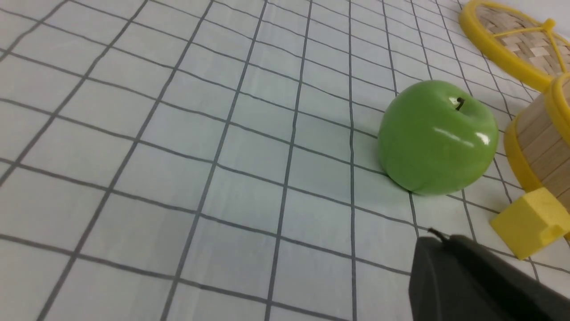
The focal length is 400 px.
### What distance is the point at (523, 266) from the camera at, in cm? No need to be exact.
The camera is 29 centimetres from the point at (523, 266).

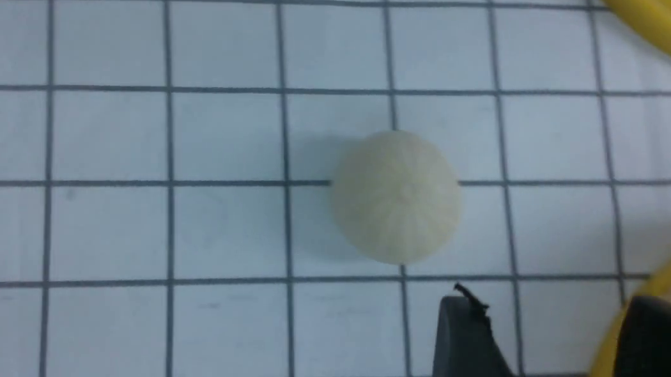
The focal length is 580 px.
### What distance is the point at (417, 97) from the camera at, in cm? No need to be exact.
The camera is 26 centimetres from the point at (417, 97).

